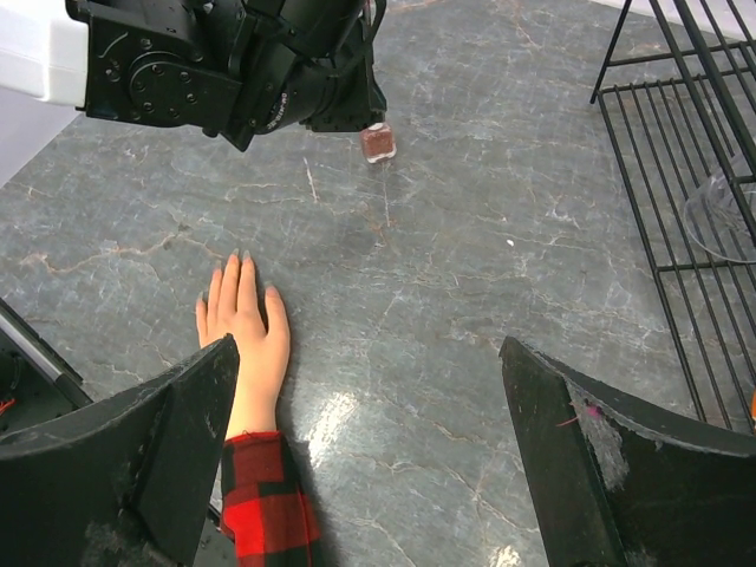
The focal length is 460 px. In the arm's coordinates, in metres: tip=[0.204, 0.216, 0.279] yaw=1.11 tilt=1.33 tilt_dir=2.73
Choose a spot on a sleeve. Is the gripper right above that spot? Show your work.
Sleeve: pixel (268, 520)
Spot straight below the gripper: (430, 448)
Error right in the image ≈ -0.115 m
Error up in the image ≈ -0.054 m
Image right, in the arm's axes = (cos(yaw), sin(yaw)) = (cos(1.11), sin(1.11)) = (0.445, 0.896)
Image up, in the arm's axes = (-sin(yaw), cos(yaw)) = (-0.896, 0.445)
Move = error right × image right + error up × image up = -0.115 × (0.445, 0.896) + (-0.054) × (-0.896, 0.445) = (-0.003, -0.127) m
Goal = tip + move = (0.204, 0.216) + (-0.003, -0.127) = (0.201, 0.089) m
Length of the move = √((-0.003)² + (-0.127)²) = 0.127 m
Lined up (within 0.02 m)? 0.127 ≥ 0.02, so no
